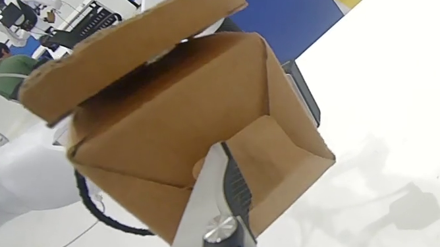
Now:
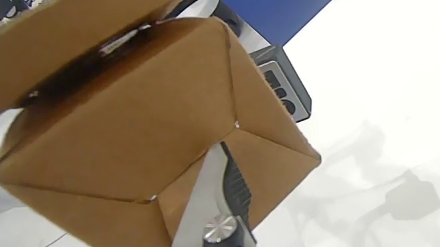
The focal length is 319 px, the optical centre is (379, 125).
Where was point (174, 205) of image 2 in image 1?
hidden
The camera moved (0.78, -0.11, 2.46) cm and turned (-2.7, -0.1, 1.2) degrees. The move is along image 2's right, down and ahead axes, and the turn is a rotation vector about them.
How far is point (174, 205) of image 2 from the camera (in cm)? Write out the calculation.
Match in image 1: hidden, so can't triangulate
Depth by eye ≈ 12.0 cm
